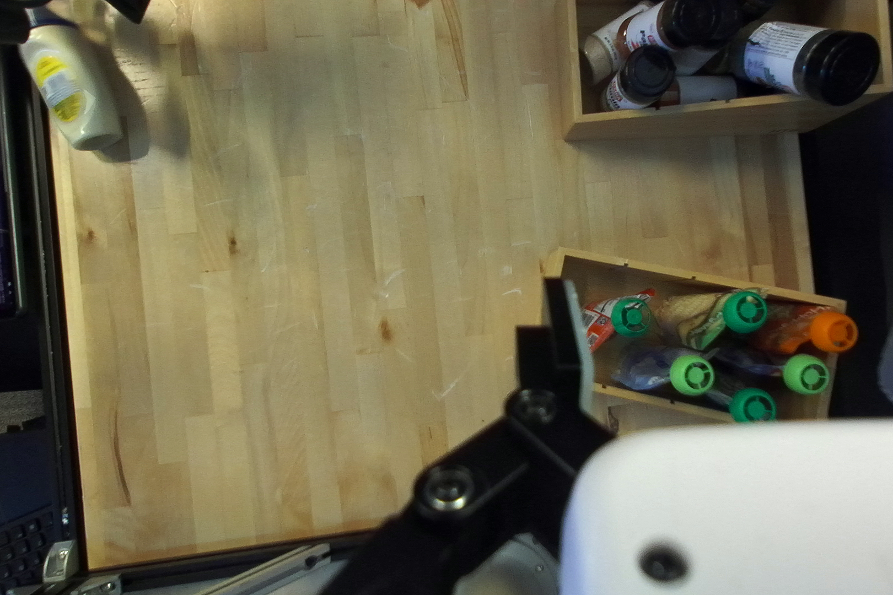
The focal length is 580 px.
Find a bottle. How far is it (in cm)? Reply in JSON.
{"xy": [58, 57], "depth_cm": 52.2}
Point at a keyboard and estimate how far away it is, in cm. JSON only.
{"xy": [17, 544], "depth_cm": 55.8}
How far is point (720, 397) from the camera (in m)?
0.572
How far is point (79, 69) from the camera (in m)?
0.529
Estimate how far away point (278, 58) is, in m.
0.586
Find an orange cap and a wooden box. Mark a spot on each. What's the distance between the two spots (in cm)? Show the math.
Orange cap: pixel (833, 329), depth ≈ 45.0 cm
Wooden box: pixel (771, 114), depth ≈ 55.9 cm
Difference across the image ≈ 20.0 cm
Depth difference = 55.9 − 45.0 = 10.9 cm
Total distance = √(difference across the image² + depth difference²) = √(20.0² + 10.9²) = 22.8 cm
